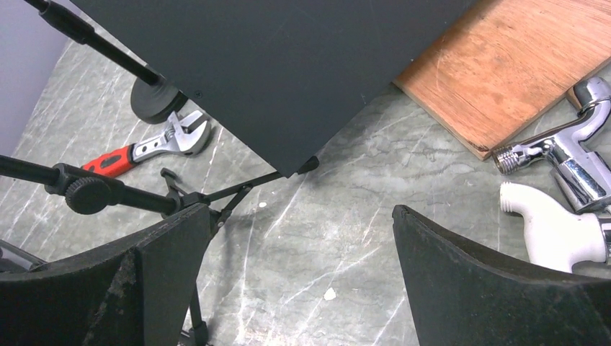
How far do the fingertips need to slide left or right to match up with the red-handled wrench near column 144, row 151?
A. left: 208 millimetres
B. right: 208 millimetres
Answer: A
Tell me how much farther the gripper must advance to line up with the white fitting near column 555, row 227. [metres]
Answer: 0.012 metres.
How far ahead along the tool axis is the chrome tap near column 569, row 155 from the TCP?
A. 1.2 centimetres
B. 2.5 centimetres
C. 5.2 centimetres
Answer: C
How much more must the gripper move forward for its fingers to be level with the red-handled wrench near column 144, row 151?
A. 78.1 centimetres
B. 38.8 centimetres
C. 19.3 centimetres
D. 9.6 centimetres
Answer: C
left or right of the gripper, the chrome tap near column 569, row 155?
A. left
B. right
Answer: B
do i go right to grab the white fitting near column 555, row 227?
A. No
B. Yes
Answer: B
